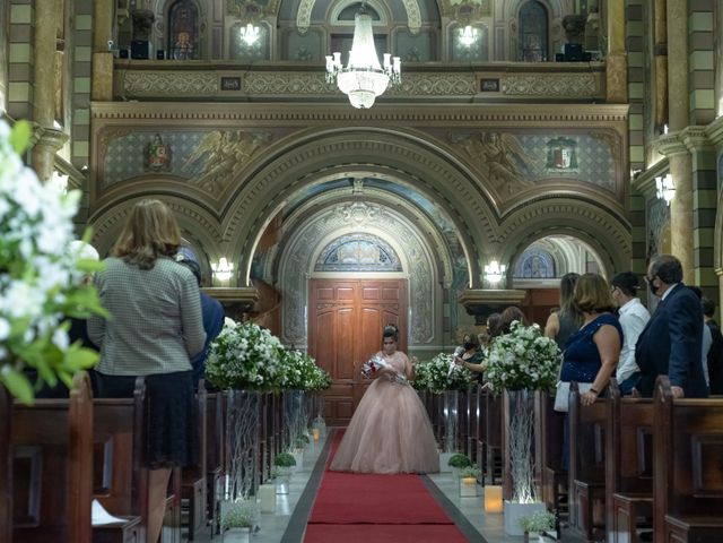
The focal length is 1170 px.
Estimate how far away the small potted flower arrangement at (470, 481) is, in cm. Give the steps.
Opposite edges: (470, 465), (468, 498)
Real size ~ 33.0 cm
Size in the image = sqrt((470 - 468)**2 + (498 - 465)**2) = 33 px
Depth = focal length * real size / size in the image = 1170 * 33.0 / 33 = 1170.0 cm
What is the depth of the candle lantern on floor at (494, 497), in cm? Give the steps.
Opposite edges: (493, 484), (493, 513)
Real size ~ 25.2 cm
Size in the image = 513 - 484 = 29 px
Depth = focal length * real size / size in the image = 1170 * 25.2 / 29 = 1016.7 cm
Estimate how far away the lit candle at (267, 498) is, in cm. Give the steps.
Opposite edges: (266, 483), (267, 512)
Real size ~ 26.0 cm
Size in the image = sqrt((267 - 266)**2 + (512 - 483)**2) = 29 px
Depth = focal length * real size / size in the image = 1170 * 26.0 / 29 = 1049.0 cm
